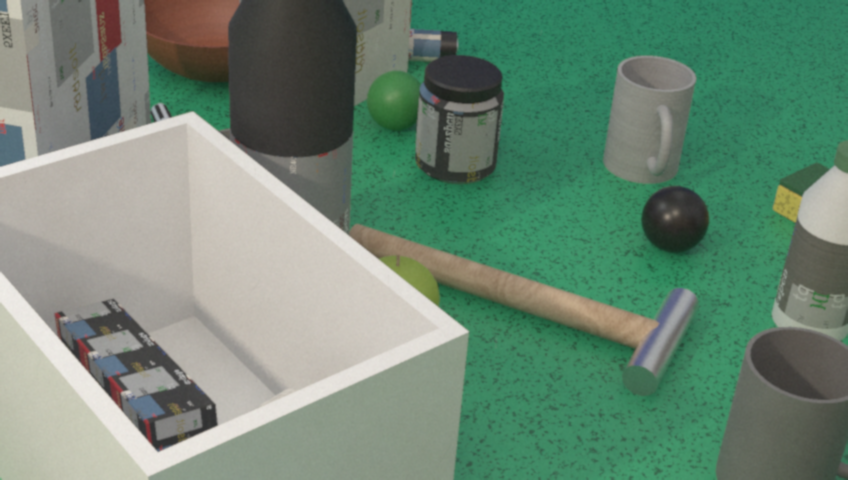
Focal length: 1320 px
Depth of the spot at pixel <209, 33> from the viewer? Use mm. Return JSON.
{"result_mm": 1394}

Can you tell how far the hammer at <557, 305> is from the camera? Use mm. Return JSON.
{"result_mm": 1016}

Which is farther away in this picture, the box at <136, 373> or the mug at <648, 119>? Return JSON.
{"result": "mug"}

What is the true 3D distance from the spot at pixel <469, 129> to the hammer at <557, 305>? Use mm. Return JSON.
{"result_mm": 213}

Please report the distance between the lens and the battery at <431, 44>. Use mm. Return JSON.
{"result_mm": 1375}

